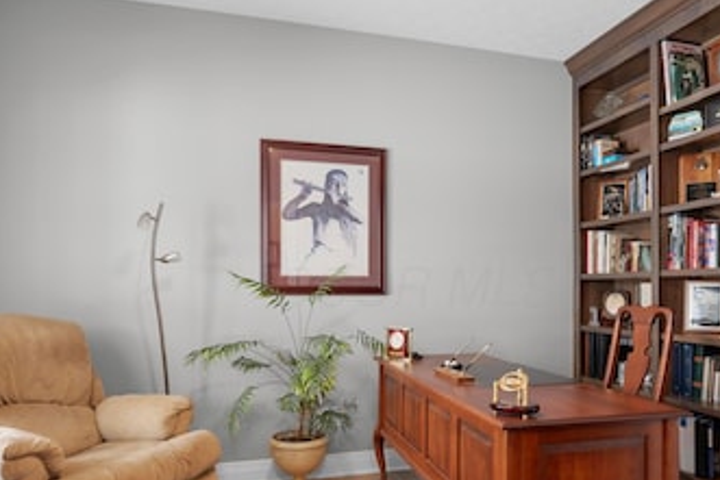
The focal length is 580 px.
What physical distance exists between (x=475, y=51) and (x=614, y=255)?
5.31 ft

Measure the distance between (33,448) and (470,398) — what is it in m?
1.51

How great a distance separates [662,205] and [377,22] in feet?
6.48

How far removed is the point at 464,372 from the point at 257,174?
1785 mm

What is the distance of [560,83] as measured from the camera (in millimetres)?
4005

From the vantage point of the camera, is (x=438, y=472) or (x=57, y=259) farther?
(x=57, y=259)

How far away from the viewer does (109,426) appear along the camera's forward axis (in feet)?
9.08

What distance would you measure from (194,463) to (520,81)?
10.1ft

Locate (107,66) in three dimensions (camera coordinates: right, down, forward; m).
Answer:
(-1.34, -0.92, 3.38)

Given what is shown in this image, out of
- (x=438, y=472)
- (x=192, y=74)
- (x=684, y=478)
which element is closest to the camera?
(x=438, y=472)

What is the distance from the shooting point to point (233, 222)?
3.45 metres

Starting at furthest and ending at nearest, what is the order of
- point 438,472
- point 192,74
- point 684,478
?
point 192,74
point 684,478
point 438,472

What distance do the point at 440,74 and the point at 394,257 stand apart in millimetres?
1220

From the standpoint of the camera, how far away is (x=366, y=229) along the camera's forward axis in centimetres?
358

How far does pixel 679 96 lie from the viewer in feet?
10.1

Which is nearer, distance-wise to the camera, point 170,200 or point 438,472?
point 438,472

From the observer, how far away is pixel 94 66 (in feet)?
11.1

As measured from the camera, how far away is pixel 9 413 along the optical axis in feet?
8.29

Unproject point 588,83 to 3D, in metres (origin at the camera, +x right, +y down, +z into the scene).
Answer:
(1.56, -1.05, 3.89)

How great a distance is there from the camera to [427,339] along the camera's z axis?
12.0 ft

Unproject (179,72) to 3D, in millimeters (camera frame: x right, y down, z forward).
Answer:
(-988, -920, 3457)

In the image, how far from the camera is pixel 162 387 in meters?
3.30

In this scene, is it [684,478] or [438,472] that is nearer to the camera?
[438,472]
